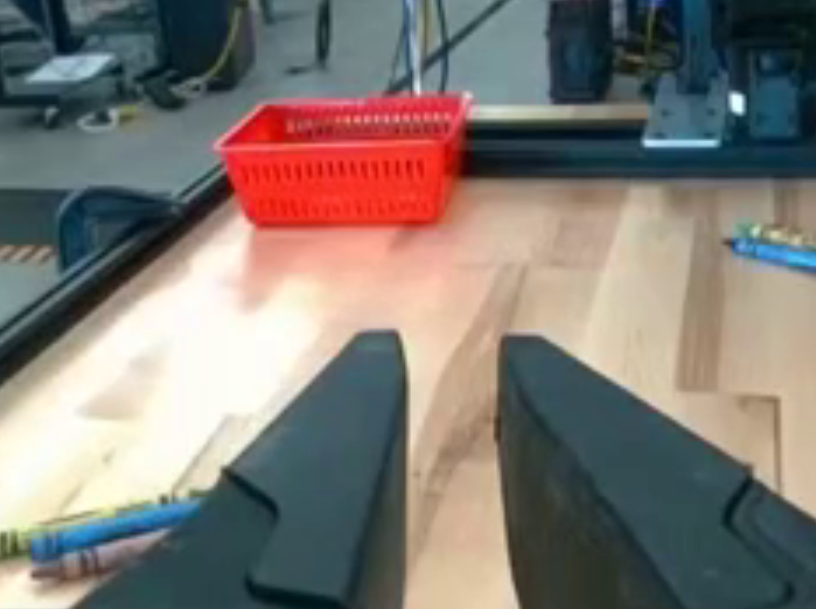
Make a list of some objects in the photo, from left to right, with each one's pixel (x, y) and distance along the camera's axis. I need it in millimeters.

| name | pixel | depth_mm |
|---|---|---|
| blue crayon | [47, 547] | 416 |
| red plastic basket | [299, 159] | 707 |

